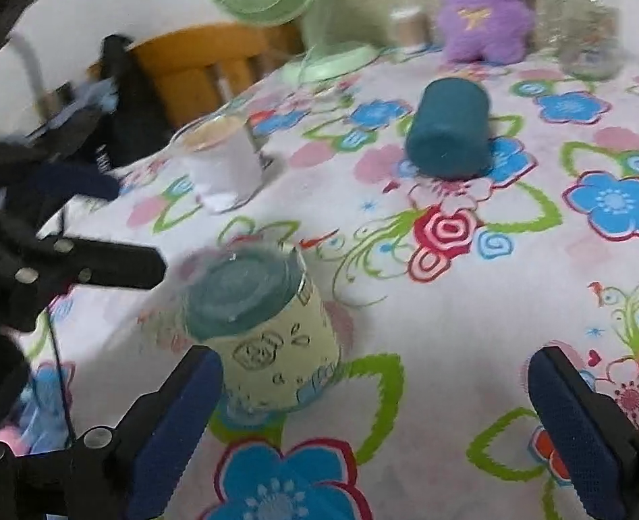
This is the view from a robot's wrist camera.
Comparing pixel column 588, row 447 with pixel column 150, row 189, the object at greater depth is pixel column 150, row 189.
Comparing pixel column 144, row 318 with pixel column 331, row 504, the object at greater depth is pixel column 144, row 318.
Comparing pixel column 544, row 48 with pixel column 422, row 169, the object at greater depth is pixel column 544, row 48.
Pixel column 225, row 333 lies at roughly 17.5 centimeters from the camera.
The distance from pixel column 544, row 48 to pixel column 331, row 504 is 65.1 centimeters.
